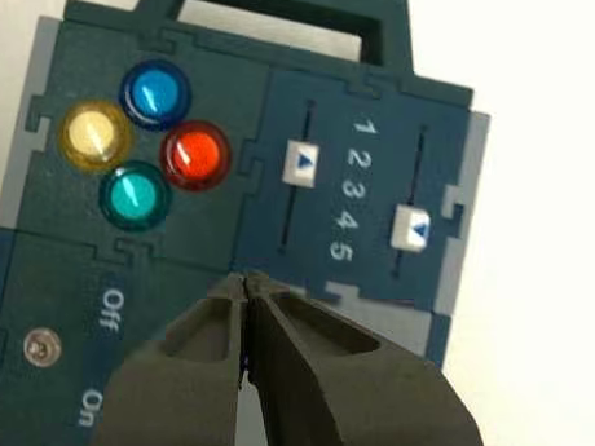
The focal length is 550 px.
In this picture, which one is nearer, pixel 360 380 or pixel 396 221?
pixel 360 380

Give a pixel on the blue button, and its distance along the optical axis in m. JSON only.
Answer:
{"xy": [155, 93], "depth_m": 0.235}

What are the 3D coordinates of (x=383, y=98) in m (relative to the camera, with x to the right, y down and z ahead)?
(0.039, -0.059, 0.265)

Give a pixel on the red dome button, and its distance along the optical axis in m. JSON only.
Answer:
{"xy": [195, 155], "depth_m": 0.240}

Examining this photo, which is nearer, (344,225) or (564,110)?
(344,225)

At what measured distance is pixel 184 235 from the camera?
24.8 centimetres

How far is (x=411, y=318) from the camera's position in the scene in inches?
10.73

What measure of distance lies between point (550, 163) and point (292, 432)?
328 millimetres

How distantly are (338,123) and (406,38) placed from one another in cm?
5.3

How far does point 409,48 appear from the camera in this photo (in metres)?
0.27

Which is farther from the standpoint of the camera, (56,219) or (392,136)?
(392,136)

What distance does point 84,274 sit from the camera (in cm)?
24.0

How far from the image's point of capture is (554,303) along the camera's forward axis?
1.267ft

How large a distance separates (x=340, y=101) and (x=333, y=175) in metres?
0.04

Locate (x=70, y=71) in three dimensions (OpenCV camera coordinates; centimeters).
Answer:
(-10.2, -6.9, 23.4)

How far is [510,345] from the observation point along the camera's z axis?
0.38m

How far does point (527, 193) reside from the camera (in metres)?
0.38

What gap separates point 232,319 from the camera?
0.10 metres

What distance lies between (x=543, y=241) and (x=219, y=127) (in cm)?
24.1
